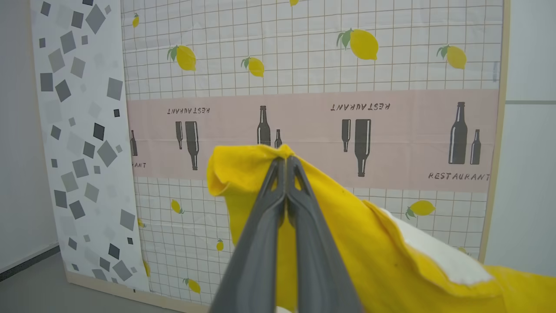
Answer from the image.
> What's the distance to the spot at pixel (260, 97) from the camera position? Use a full sentence.
The camera's distance to the spot at pixel (260, 97) comes out to 69.9 centimetres.
> How far from the camera would you say the printed panel at (304, 65) is? Use a full sentence.
The camera's distance to the printed panel at (304, 65) comes out to 66.1 centimetres.
> Which is closer to the camera if you compare the spot at pixel (421, 202) and the spot at pixel (305, 223)? Use a full sentence.
Of the spot at pixel (421, 202) and the spot at pixel (305, 223), nearest the camera position is the spot at pixel (305, 223).
